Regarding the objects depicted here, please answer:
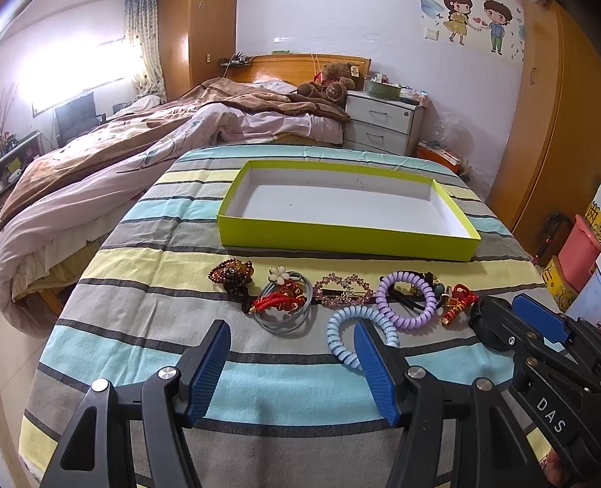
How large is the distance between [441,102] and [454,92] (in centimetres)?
12.9

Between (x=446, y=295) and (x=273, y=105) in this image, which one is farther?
(x=273, y=105)

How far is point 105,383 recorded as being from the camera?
55mm

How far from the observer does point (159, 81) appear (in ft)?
6.304

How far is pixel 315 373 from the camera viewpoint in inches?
5.64

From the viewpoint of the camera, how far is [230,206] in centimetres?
25.3

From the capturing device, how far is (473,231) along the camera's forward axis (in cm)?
23.1

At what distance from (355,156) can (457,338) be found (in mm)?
378

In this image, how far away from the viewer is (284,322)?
16.7cm

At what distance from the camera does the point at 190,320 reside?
0.547ft

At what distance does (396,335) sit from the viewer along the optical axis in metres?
0.160

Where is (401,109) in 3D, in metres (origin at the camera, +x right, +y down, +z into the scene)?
(0.523, -0.706, 1.063)

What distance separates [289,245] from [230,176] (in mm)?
194

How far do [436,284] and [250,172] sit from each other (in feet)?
0.889

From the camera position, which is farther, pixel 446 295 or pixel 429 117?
pixel 429 117

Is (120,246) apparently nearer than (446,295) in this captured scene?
No

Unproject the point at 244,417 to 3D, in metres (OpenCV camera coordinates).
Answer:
(-0.033, 0.102, 0.116)
